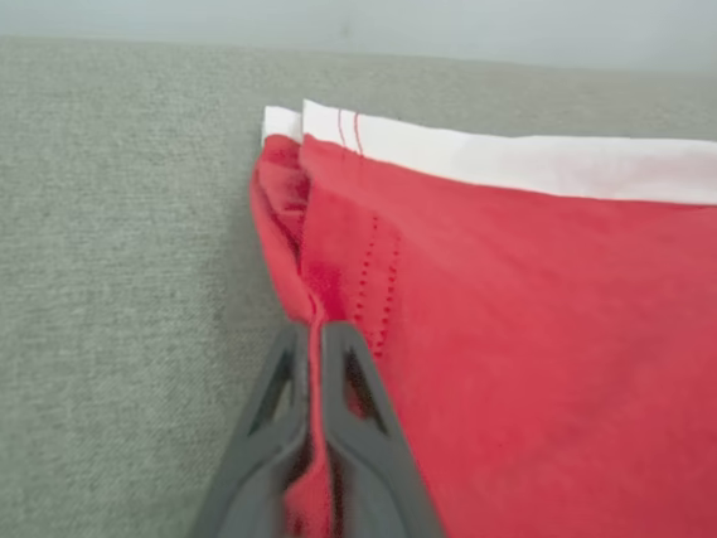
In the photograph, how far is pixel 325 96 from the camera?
0.696 feet

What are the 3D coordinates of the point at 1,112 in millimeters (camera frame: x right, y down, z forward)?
(-96, -42, 157)

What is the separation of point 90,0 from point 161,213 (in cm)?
26.8

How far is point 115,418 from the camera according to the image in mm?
108

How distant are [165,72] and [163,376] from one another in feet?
0.391

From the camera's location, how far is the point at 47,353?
112 millimetres

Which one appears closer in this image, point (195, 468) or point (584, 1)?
point (195, 468)

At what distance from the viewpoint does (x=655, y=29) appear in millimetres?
551

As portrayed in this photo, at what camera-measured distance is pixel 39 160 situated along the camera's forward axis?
14.8 centimetres

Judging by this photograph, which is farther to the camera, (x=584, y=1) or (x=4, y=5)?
(x=584, y=1)

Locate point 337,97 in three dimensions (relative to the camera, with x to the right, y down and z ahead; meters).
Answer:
(-0.008, -0.059, 0.215)

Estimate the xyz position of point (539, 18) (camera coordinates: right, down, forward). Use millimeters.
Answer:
(139, -195, 494)

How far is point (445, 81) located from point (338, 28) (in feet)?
0.674

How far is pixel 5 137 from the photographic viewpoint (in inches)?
5.88

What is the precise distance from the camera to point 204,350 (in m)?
0.124

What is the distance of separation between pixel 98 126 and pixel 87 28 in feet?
0.777

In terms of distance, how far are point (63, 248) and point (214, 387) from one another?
0.155 ft

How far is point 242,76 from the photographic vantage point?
8.18 inches

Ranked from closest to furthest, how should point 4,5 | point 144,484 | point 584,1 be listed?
1. point 144,484
2. point 4,5
3. point 584,1

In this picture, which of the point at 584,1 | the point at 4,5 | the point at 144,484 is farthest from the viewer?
the point at 584,1

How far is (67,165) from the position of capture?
149 millimetres

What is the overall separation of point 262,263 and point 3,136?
0.075 metres
